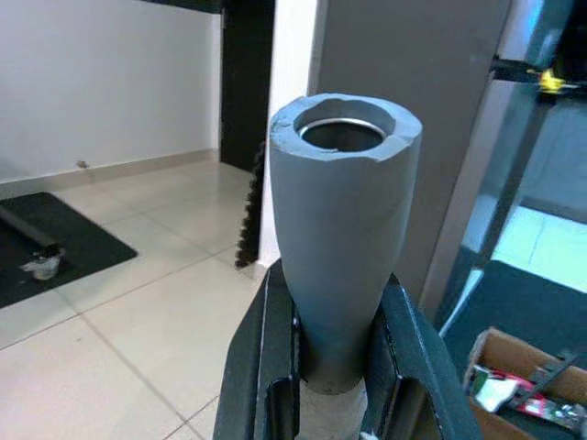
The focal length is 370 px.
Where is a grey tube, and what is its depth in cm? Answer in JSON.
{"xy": [349, 261], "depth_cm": 6.2}
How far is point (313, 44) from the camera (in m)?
1.078
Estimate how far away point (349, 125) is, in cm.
7.1
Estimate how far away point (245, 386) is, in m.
0.066
